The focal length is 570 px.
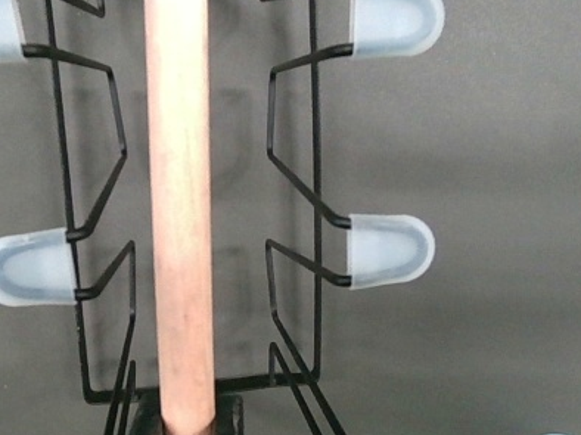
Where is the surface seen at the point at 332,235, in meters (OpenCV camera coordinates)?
(0.024, 0.010, 0.337)

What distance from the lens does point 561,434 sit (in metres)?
0.39

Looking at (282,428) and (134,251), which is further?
(282,428)

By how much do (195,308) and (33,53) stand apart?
8.8cm

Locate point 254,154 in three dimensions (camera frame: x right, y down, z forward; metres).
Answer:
(-0.021, -0.035, 0.321)

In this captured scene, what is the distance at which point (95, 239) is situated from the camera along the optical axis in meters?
0.31

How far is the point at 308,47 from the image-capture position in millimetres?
318

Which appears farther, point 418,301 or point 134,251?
point 418,301

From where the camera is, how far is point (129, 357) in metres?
0.32

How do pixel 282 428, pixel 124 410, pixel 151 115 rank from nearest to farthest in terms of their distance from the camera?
pixel 151 115 < pixel 124 410 < pixel 282 428

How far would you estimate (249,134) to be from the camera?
0.32 meters

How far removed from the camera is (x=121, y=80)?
30.0 cm

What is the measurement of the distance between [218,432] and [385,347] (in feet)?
0.77

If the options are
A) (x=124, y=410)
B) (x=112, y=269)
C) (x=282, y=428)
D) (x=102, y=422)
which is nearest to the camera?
(x=124, y=410)

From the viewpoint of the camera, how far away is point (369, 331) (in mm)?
353

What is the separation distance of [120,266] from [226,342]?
0.254 ft

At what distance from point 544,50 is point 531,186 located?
0.08 metres

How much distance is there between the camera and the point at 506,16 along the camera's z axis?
339 millimetres

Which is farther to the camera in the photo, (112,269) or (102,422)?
(102,422)

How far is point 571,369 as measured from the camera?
1.269 feet

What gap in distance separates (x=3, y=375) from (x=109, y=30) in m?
0.20

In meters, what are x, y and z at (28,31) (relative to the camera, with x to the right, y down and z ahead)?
(-0.136, -0.097, 0.286)

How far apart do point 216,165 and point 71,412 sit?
169 millimetres
